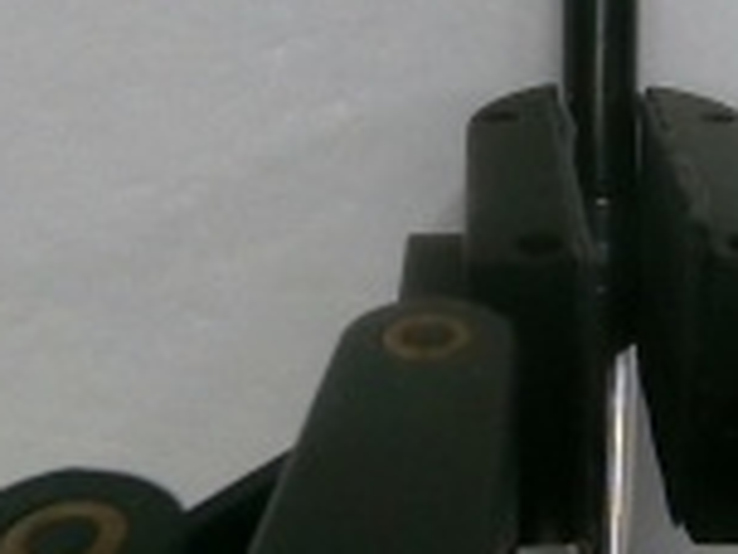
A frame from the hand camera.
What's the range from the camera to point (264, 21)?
around 4.3 inches
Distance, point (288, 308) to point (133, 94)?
around 1.0 inches
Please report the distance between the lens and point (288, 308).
around 4.3 inches
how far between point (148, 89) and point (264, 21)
around 0.5 inches
